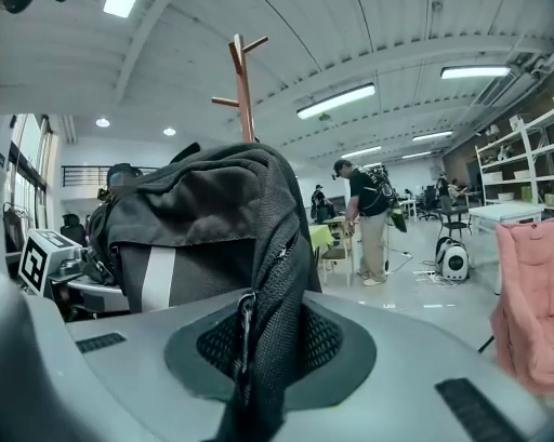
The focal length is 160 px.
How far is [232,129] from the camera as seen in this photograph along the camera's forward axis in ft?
9.829

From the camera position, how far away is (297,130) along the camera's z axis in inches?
142.48

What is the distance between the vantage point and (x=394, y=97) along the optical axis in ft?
7.573

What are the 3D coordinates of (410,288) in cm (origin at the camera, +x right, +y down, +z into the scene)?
(164.6, 85.2, 163.3)

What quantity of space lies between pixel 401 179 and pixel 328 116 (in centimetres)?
420.6

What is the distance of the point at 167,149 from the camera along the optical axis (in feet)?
10.927

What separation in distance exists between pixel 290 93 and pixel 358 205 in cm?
197.0

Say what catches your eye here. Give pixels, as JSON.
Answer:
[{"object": "backpack", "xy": [201, 227]}]

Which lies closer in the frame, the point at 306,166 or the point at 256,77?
the point at 256,77

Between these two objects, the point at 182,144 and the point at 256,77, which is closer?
the point at 256,77

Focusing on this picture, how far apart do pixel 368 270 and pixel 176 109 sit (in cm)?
385.7

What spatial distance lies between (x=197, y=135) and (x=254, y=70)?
2075mm

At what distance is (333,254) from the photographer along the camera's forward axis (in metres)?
2.230

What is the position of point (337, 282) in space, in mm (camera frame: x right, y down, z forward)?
(859, 893, 2217)

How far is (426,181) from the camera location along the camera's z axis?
4.311 meters

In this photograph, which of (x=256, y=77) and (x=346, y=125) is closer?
(x=256, y=77)

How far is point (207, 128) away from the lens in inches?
115.06

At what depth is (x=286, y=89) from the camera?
2.115 metres
